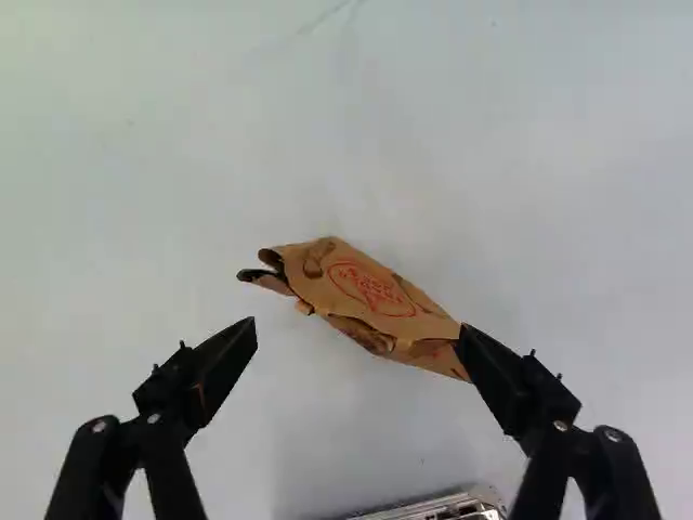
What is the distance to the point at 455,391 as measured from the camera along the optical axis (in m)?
0.65

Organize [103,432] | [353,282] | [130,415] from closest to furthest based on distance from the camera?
[103,432] < [353,282] < [130,415]

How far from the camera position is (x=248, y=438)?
64.4cm

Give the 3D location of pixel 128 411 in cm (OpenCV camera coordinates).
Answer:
(-58.1, 35.4, 64.5)

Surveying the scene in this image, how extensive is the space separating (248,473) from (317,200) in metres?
0.71

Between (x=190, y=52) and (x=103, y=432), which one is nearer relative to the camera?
(x=103, y=432)

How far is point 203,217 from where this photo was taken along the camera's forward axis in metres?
0.68

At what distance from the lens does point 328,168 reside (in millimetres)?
686

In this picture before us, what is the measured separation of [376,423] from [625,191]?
2.973ft

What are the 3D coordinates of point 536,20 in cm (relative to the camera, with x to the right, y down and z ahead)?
(52.2, -72.9, 71.0)

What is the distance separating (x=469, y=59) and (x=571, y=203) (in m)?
0.48

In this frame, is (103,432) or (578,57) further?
(578,57)

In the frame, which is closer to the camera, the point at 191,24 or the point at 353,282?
the point at 353,282

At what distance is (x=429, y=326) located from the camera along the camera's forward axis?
0.38 metres

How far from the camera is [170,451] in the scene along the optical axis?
0.300 feet

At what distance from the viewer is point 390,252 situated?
0.67 metres

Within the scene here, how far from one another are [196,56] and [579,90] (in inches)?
42.40

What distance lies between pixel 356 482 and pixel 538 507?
72.6 centimetres

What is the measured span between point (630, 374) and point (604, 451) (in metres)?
0.85

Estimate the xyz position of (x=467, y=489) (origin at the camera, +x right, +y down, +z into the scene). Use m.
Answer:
(0.282, 0.547, 0.640)

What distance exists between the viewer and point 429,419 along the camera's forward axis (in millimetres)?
651

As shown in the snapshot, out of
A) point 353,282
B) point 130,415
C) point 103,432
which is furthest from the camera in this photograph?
point 130,415

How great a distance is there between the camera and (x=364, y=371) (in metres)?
0.66
